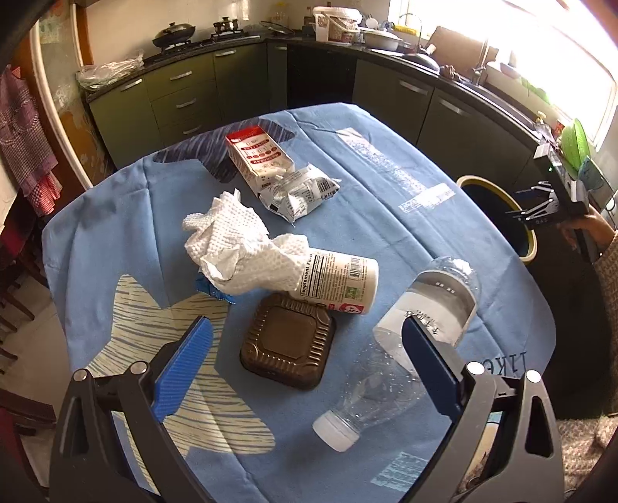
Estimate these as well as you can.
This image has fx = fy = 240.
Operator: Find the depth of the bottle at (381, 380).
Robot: approx. 5.4in
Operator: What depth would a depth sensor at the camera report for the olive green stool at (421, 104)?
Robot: The camera can't see the olive green stool from here.
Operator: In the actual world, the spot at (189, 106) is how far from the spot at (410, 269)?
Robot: approx. 67.8in
